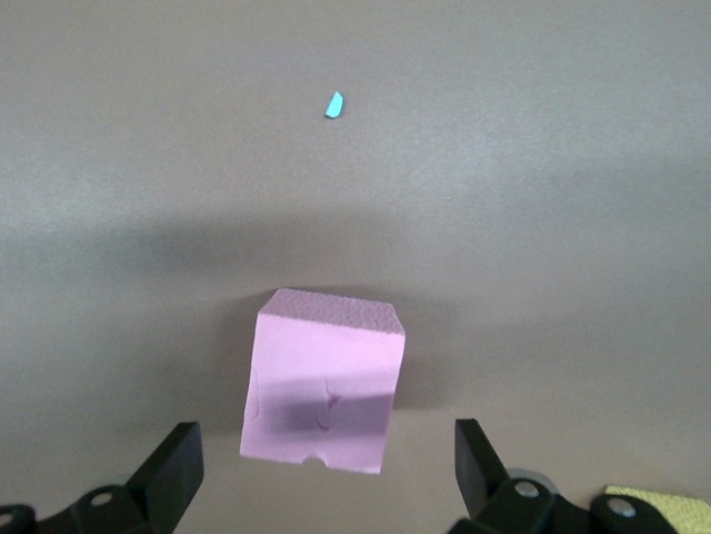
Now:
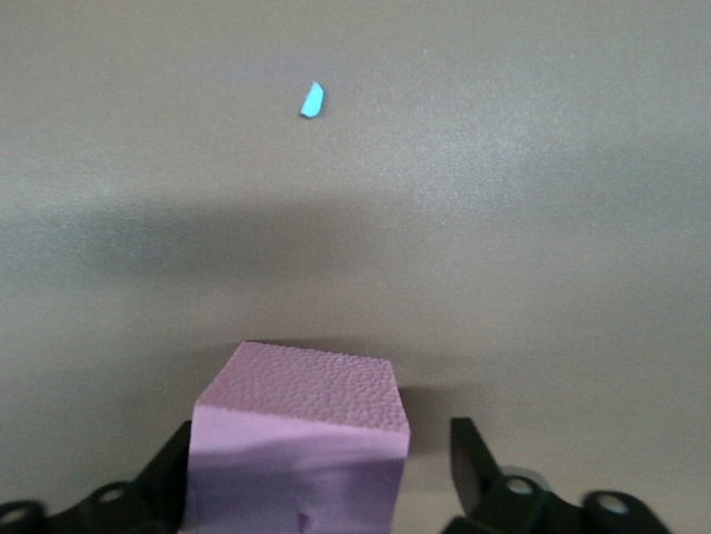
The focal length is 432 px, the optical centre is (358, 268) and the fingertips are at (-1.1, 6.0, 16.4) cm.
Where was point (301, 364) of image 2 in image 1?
[326, 301]
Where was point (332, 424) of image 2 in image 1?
[352, 328]
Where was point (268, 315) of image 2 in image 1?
[298, 268]
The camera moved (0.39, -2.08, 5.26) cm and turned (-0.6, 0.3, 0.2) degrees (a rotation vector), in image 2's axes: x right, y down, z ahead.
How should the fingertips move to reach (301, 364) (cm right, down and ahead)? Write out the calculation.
Match in image 1: (326, 301)
Lens distortion: small
Without the rotation = (326, 301) rotated by (0.6, -0.3, -0.2) degrees = (324, 297)
Shift in y = 297 - 364 = -67 px
Pixels from centre = 297 - 268 = 29 px
Depth = (focal length * move down - pixels from centre * move ahead) / shift = (432 * (-2.08) - 29 * 5.26) / (-67) = (-898.56 - 152.54) / (-67) = -1051.1 / (-67) = 15.7 cm
Right of the camera = (x - centre x) * depth / focal length = (301 - 358) * 15.7 / 432 = -2.1 cm
Down from the camera = (y - centre y) * depth / focal length = (364 - 268) * 15.7 / 432 = 3.5 cm
Offset = (right, down, depth) - fingertips = (-2.1, 3.5, 15.7) - (-1.1, 6.0, 16.4) = (-1.0, -2.5, -0.7) cm
Between the fingers? no
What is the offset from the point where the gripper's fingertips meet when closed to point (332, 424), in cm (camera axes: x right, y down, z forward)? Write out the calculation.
Match in image 1: (352, 328)
Lens distortion: small
Without the rotation = (352, 328) rotated by (0.6, -0.3, -0.2) degrees = (350, 323)
Shift in y = 323 - 424 = -101 px
Pixels from centre = 323 - 268 = 55 px
Depth = (focal length * move down - pixels from centre * move ahead) / shift = (432 * (-2.08) - 55 * 5.26) / (-101) = (-898.56 - 289.3) / (-101) = -1187.86 / (-101) = 11.8 cm
Right of the camera = (x - centre x) * depth / focal length = (332 - 358) * 11.8 / 432 = -0.7 cm
Down from the camera = (y - centre y) * depth / focal length = (424 - 268) * 11.8 / 432 = 4.3 cm
Offset = (right, down, depth) - fingertips = (-0.7, 4.3, 11.8) - (-1.1, 6.0, 16.4) = (0.4, -1.7, -4.6) cm
Between the fingers? no
